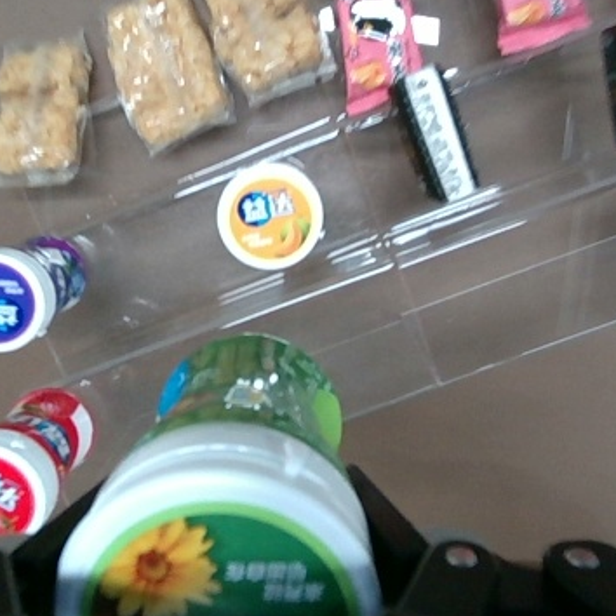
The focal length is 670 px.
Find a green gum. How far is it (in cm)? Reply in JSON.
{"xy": [227, 531], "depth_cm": 10.7}
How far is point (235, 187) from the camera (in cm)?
34.7
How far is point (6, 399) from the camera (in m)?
0.544
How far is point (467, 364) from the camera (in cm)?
52.8
